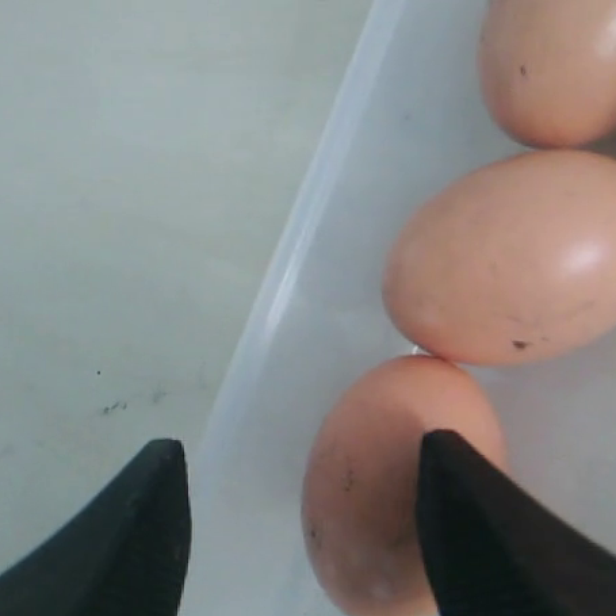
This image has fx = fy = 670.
Question: to reach the egg seen at (540, 249) do the jaws go right? True or false?
Answer: true

Question: How much more forward travel do the fingers need to be level with the egg seen at (540, 249)?
Answer: The egg seen at (540, 249): 1.3 cm.

Question: Q: Based on the wrist camera image, which vertical direction must the end effector shift to point directly at the egg seen at (540, 249)?
Answer: In the picture, up.

